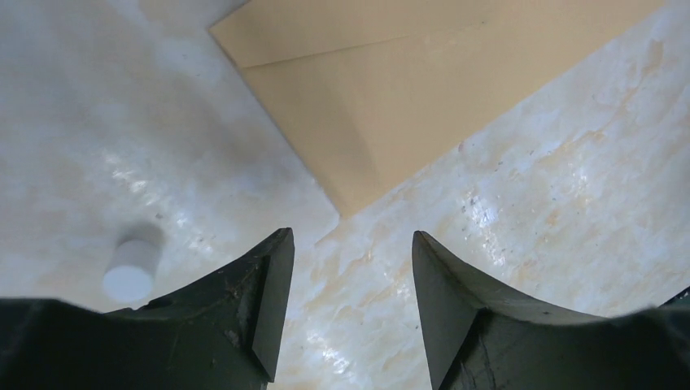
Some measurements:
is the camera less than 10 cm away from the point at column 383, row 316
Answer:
No.
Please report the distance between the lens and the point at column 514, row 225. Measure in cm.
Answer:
Maybe 23.8 cm.
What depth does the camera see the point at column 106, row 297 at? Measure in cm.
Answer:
Maybe 17.2 cm.
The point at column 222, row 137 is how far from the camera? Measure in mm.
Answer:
Its depth is about 156 mm.
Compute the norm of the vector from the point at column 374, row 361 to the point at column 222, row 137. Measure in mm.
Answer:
They're about 192 mm apart.
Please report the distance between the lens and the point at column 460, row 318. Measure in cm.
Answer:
It's about 8.1 cm away.
